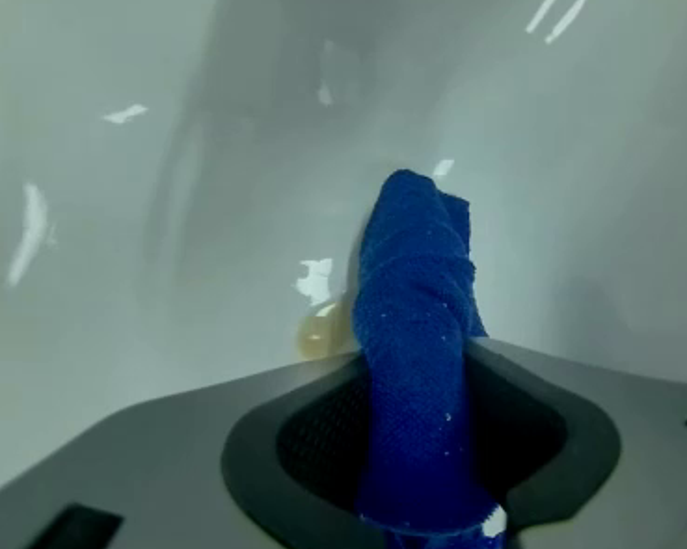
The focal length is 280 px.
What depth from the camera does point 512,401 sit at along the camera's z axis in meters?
0.07

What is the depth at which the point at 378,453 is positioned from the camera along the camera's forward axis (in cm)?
7.8

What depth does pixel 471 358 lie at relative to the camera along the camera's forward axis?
0.270 feet

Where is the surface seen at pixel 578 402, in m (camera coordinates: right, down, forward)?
(0.051, 0.033, 0.050)

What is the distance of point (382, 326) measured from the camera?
0.286ft

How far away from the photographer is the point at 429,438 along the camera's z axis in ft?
0.24

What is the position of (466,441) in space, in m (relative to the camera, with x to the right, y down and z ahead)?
(0.034, 0.052, 0.076)

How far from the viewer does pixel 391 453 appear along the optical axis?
75 millimetres

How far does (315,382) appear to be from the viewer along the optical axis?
78 mm

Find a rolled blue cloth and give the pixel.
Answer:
(419, 278)

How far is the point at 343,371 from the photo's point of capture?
0.279ft
